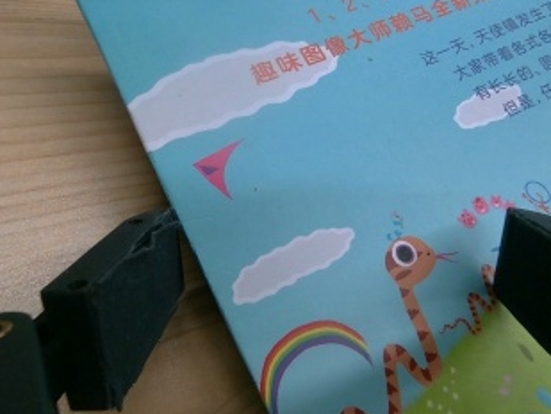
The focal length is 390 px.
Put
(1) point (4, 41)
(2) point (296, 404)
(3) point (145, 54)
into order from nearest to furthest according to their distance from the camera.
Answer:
(2) point (296, 404)
(3) point (145, 54)
(1) point (4, 41)

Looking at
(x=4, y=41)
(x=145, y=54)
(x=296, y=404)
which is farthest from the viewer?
(x=4, y=41)

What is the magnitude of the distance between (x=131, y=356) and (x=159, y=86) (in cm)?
6.3

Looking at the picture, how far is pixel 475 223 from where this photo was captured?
0.306ft

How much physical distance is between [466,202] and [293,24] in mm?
66

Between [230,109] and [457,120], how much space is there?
6.0 centimetres

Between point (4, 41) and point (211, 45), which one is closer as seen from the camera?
point (211, 45)

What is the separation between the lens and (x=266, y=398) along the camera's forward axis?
8.0 centimetres

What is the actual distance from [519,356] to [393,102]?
2.70 inches

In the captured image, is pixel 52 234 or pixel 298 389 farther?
pixel 52 234

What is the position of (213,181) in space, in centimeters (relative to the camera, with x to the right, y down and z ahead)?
(-1.4, -0.6, 9.2)

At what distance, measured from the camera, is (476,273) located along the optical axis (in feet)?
0.294

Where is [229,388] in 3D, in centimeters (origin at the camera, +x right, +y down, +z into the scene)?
(-1.2, 4.7, 10.2)

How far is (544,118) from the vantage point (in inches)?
4.11

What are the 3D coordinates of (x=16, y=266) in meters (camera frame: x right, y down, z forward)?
(-0.064, 0.015, 0.100)

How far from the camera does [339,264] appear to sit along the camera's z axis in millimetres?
88

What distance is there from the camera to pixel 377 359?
0.270ft

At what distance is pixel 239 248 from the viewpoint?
0.286 ft

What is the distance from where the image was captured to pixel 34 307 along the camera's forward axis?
9.7 centimetres

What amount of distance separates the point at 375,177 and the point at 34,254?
0.293 feet

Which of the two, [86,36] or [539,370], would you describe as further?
[86,36]

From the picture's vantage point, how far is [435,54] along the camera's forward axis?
0.107m

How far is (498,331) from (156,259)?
0.078 metres
